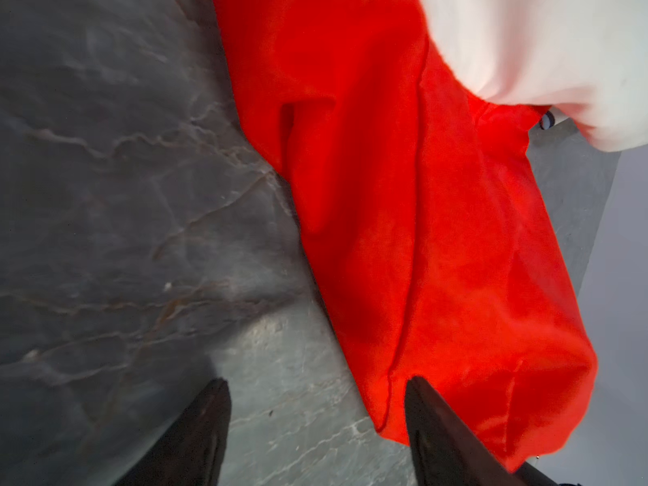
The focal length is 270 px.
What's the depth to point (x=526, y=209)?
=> Approximately 14.9 cm.
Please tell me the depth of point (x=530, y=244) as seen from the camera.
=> Approximately 13.9 cm.
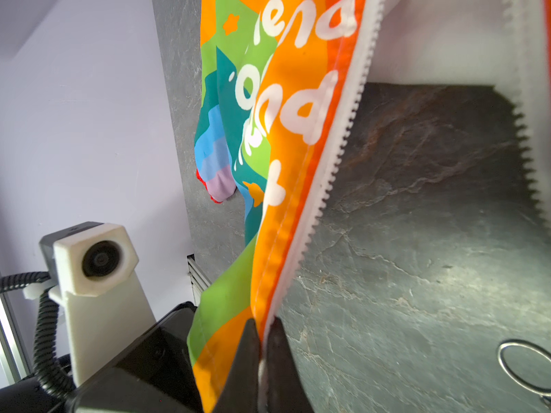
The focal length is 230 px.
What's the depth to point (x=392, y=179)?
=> Approximately 14.3 cm.
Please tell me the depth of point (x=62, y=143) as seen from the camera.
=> Approximately 46.4 cm.
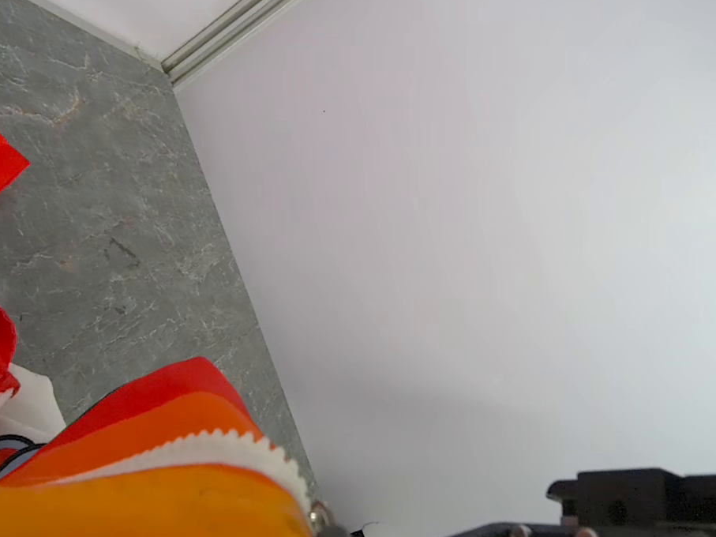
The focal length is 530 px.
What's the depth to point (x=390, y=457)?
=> Approximately 75.8 cm.
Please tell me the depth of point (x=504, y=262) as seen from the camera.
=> Approximately 72.0 cm.
